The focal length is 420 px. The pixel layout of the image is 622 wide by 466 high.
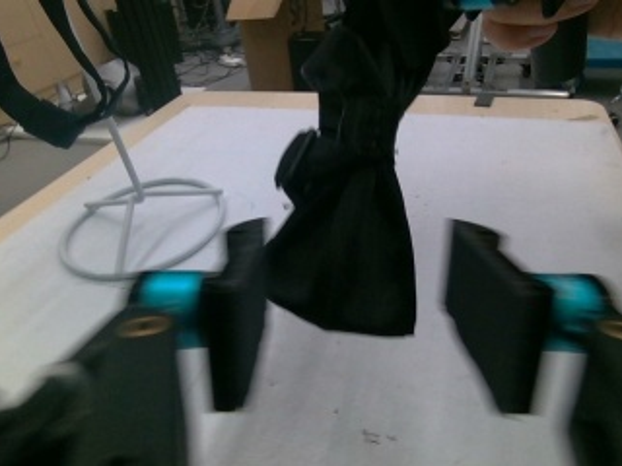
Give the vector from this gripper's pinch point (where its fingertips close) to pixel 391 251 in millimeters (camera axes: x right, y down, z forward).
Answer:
(16, -1, 31)

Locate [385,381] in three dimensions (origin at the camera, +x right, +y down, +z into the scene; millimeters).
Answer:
(40, 79, 222)

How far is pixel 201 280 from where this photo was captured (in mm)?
79

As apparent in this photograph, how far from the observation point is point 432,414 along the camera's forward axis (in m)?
0.205

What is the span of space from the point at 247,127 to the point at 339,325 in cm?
39.5

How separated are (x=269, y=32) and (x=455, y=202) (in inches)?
77.87

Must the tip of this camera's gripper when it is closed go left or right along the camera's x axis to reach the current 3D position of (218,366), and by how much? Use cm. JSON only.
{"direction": "left", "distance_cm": 2.8}

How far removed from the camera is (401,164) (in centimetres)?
39.9

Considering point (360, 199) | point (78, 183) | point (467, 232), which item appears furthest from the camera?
point (78, 183)

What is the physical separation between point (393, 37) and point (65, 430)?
0.374ft

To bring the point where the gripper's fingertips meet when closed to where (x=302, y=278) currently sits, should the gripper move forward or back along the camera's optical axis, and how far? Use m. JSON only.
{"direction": "forward", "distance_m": 0.033}

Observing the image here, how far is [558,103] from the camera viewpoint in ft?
1.578

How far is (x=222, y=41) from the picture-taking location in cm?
316.2

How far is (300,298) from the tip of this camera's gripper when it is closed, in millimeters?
40

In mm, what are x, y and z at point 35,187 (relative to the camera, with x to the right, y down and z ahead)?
(-1175, -195, 1808)

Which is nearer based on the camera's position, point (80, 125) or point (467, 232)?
point (467, 232)

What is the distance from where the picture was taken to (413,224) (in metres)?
0.325

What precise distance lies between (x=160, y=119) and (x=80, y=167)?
4.65 inches

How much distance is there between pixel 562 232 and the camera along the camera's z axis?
303 mm

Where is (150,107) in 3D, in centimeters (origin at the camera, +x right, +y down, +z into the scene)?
(-83.7, -65.5, 220.9)

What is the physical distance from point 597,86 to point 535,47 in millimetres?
2433

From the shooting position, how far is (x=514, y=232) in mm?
307

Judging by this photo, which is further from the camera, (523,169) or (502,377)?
(523,169)

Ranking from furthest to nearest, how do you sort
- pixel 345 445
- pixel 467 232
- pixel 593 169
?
pixel 593 169
pixel 345 445
pixel 467 232

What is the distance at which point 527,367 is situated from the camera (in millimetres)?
76

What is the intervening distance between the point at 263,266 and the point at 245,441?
5.79 inches

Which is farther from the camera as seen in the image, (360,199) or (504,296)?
(360,199)
